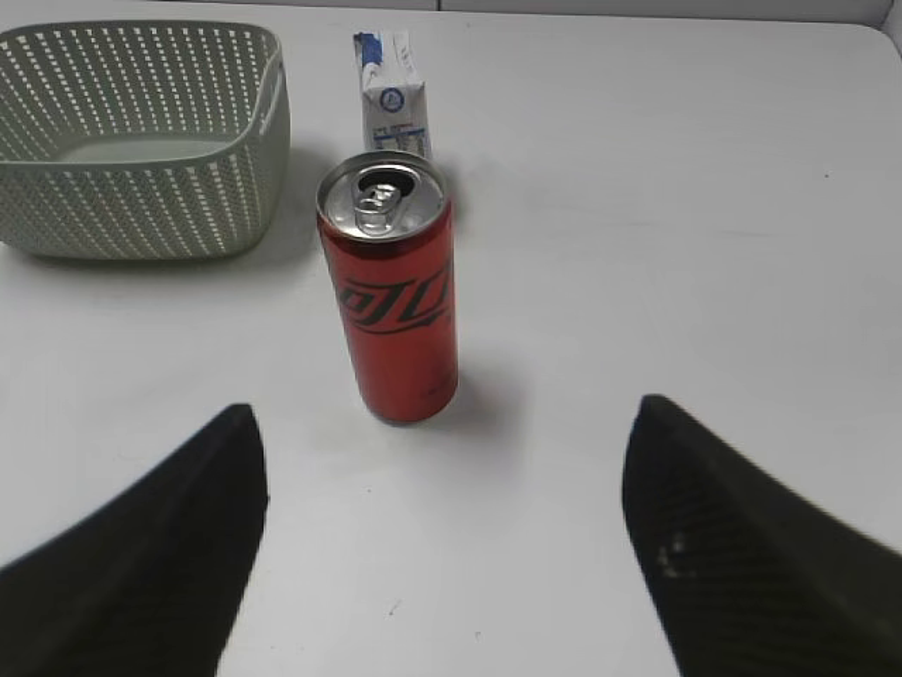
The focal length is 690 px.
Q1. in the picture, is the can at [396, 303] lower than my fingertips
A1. no

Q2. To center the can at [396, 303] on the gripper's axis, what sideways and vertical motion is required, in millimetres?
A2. 18 millimetres to the left / 41 millimetres down

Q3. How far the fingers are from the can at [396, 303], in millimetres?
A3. 167 millimetres

